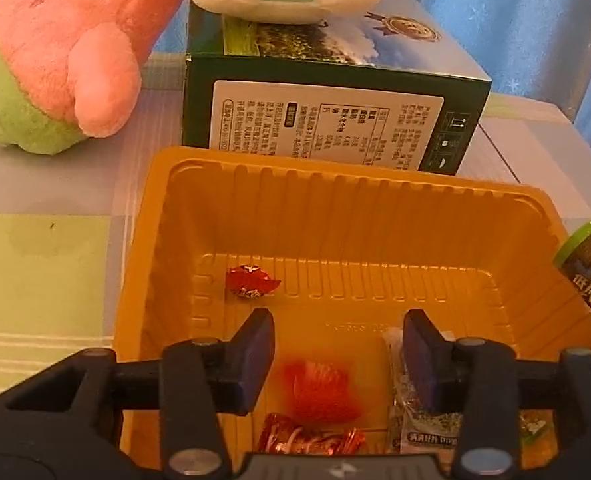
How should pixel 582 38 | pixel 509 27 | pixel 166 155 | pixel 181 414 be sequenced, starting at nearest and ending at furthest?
1. pixel 181 414
2. pixel 166 155
3. pixel 582 38
4. pixel 509 27

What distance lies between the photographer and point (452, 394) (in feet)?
0.32

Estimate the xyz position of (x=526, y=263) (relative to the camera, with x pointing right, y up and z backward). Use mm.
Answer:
(159, -18, -318)

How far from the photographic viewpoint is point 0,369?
242 mm

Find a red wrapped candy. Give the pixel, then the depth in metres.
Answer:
[251,280], 0.295 metres

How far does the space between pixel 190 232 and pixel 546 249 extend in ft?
0.76

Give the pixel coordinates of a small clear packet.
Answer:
(408, 403)

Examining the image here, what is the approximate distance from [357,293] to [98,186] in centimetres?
20.2

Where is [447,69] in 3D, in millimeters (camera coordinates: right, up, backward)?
(98, 111, -300)

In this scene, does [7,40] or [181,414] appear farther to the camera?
[7,40]

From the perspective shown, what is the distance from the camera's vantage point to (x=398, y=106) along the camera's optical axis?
0.31m

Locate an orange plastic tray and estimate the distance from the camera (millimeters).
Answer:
(355,210), 315 millimeters

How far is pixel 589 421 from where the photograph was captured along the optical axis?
0.06 m

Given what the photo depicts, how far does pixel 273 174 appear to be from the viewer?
0.972ft

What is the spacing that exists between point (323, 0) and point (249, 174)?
4.44 inches

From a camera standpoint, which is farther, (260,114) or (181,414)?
(260,114)

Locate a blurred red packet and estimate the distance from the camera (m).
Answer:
(321, 387), 0.243 m

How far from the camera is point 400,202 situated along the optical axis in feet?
1.03

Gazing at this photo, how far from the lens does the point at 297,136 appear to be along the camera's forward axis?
0.31m

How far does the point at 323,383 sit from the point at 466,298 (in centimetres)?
14.3

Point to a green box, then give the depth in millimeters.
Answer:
(328, 104), 296 millimeters

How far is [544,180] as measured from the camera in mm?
457
